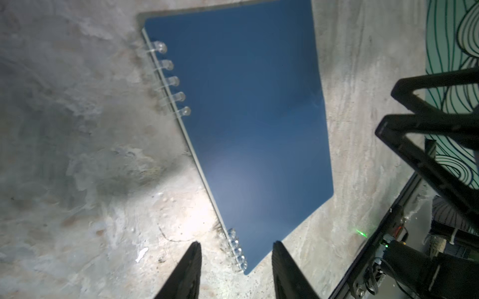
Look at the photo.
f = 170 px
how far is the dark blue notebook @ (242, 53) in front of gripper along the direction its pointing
The dark blue notebook @ (242, 53) is 0.101 m ahead.
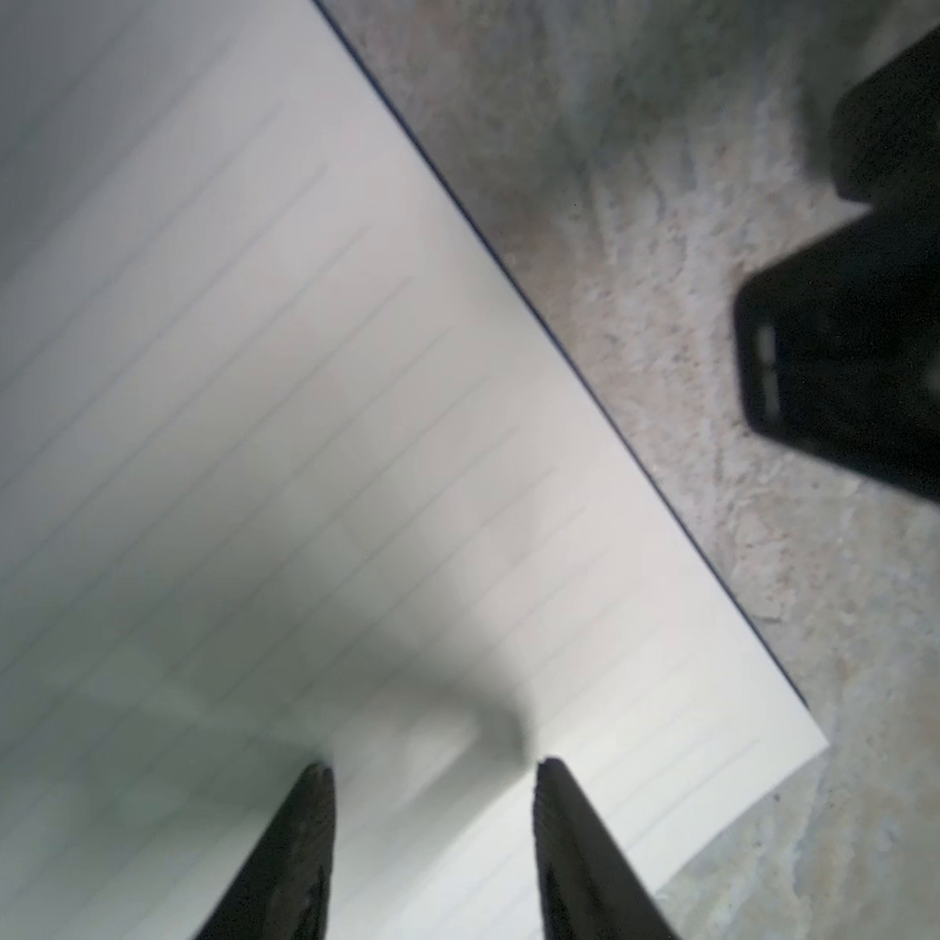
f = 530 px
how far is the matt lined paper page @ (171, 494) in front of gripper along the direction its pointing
The matt lined paper page @ (171, 494) is 0.016 m ahead.
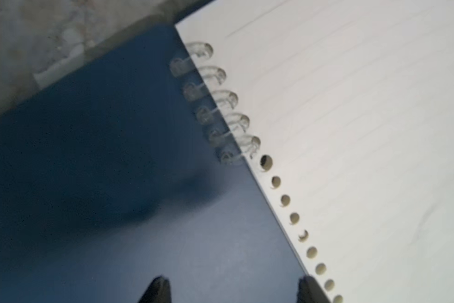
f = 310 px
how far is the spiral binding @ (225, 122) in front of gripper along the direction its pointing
The spiral binding @ (225, 122) is 0.047 m ahead.
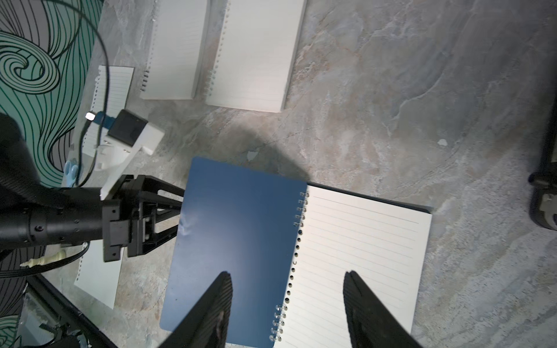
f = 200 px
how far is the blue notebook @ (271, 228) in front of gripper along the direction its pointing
The blue notebook @ (271, 228) is 0.135 m ahead.
